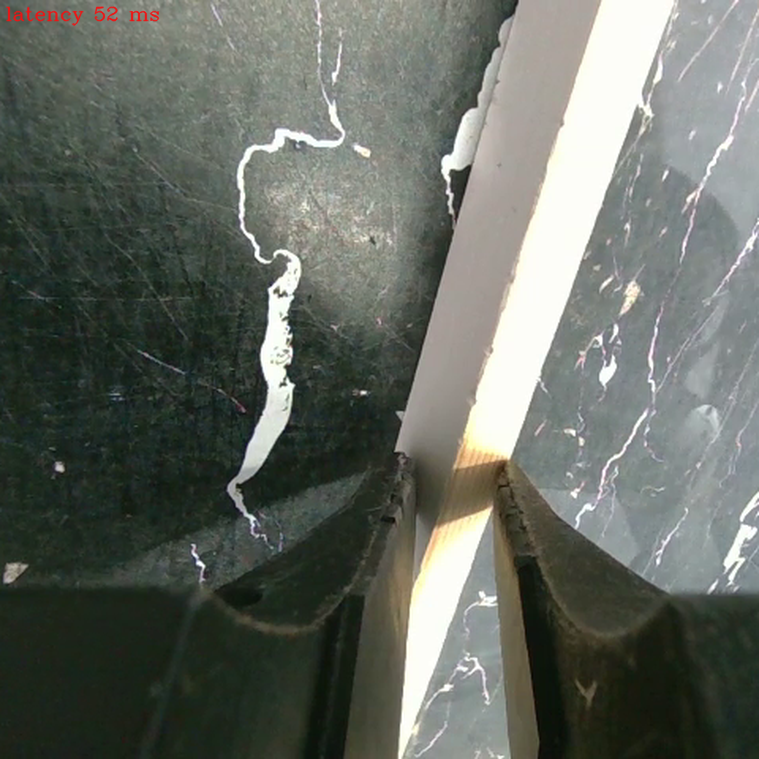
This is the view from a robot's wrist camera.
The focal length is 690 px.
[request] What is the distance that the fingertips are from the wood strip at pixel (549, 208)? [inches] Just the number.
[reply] 2.4
